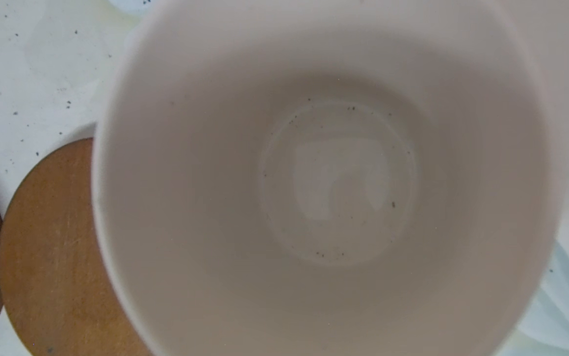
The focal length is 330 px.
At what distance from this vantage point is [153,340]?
6.5 cm

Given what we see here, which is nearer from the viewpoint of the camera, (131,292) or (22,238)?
(131,292)

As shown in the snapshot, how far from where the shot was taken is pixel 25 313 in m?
0.174

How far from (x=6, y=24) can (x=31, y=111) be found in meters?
0.047

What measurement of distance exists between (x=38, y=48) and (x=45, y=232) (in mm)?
91

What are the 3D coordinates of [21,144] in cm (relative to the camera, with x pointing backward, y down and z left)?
(-18.9, -1.7, 13.6)

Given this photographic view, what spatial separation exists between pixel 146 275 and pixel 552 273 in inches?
6.18

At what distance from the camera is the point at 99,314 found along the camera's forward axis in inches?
6.49

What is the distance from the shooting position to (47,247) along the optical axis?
6.75 inches

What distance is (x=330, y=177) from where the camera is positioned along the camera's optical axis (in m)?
0.134

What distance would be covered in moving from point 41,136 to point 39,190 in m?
0.030

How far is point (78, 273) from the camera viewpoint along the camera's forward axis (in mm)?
168

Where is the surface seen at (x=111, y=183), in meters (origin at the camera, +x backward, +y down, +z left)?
(-0.070, 0.001, 0.034)

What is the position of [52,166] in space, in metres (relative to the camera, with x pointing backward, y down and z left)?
(-0.172, -0.005, 0.109)

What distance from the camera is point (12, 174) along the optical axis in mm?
190

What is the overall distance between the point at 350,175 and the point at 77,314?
14.3 centimetres

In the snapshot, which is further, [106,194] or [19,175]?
[19,175]

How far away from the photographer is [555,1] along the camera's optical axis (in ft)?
0.434

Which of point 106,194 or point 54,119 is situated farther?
point 54,119

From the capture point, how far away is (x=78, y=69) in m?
0.183
